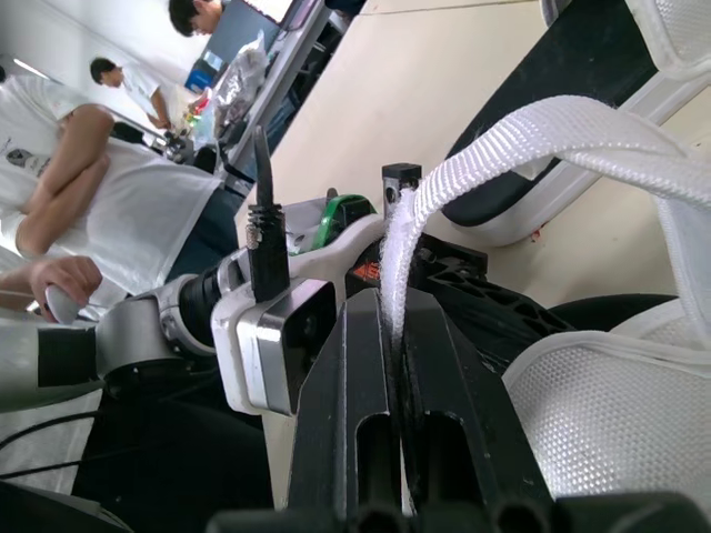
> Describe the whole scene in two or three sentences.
A black gripper holds a white woven strap attached to a white mesh item above a pale surface. Another robot arm with a silver and black camera-like device is close by. People in white shirts are in the background, near a table with assorted items, and the view is tilted sideways.
> Work out how far the strap located at (522,128) is from the camera's viewpoint. A rough figure will do.
3 inches
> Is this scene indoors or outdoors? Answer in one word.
Indoors
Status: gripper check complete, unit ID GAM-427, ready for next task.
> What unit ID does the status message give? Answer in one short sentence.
The unit ID is GAM-427.
> In the actual world, point (171,252) is how far from the strap located at (522,128)? A rough figure will do.
42 inches
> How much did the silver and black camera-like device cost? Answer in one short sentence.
The photo doesn't show what it cost, so I can't tell.
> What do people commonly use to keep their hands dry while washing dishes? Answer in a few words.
Rubber gloves
